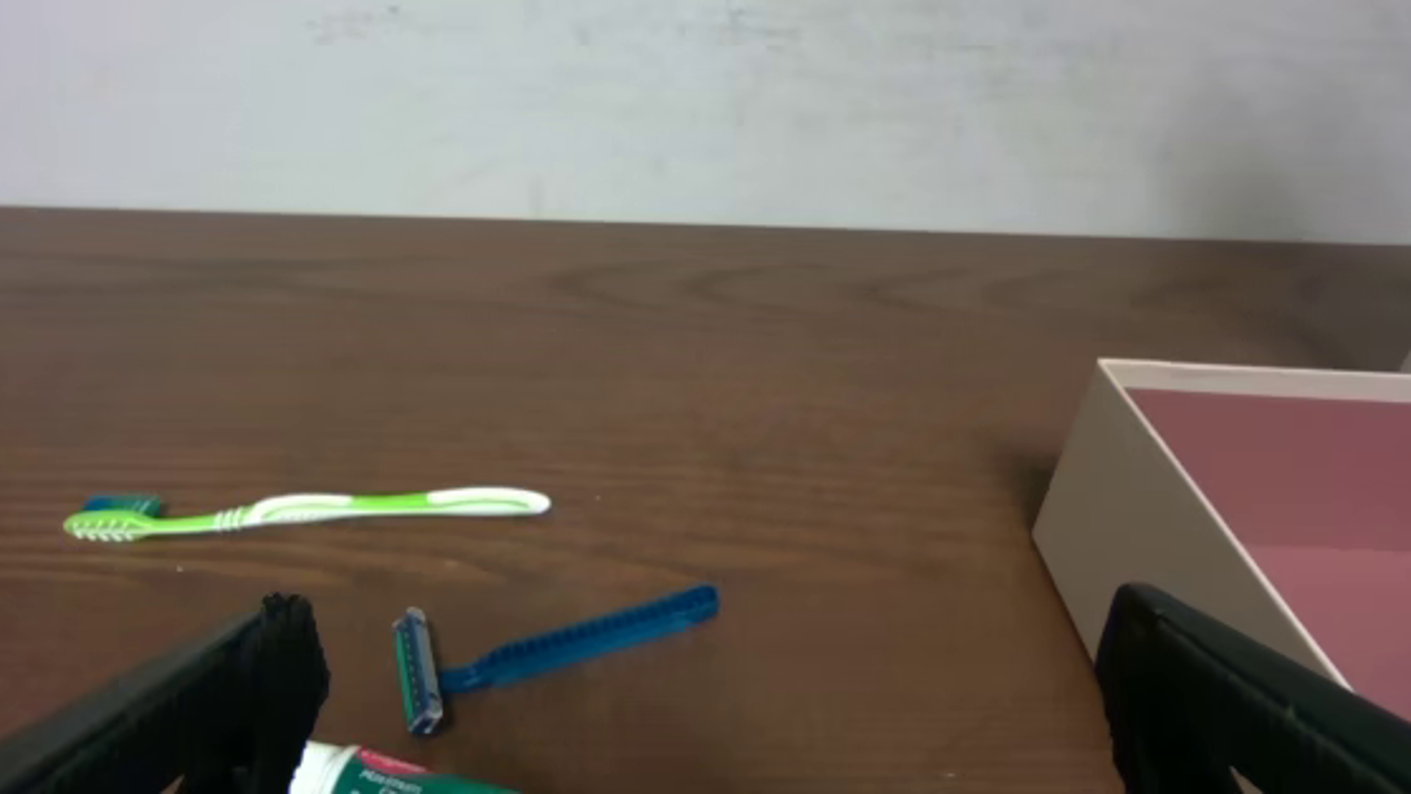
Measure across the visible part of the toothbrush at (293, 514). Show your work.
Actual size ≈ 19.3 cm
Edges: (64, 521), (549, 507)
Size in pixels = √((549 - 64)² + (521 - 507)²) = 485 px
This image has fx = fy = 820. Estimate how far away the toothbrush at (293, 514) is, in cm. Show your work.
Distance = focal length × actual size / size in pixels = 820 × 19.3 / 485 = 32.6 cm
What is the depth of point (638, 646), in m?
0.297
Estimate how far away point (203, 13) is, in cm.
52.8
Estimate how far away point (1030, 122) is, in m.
0.601
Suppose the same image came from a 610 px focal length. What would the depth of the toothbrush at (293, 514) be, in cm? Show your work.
Distance = focal length × actual size / size in pixels = 610 × 19.3 / 485 = 24.3 cm
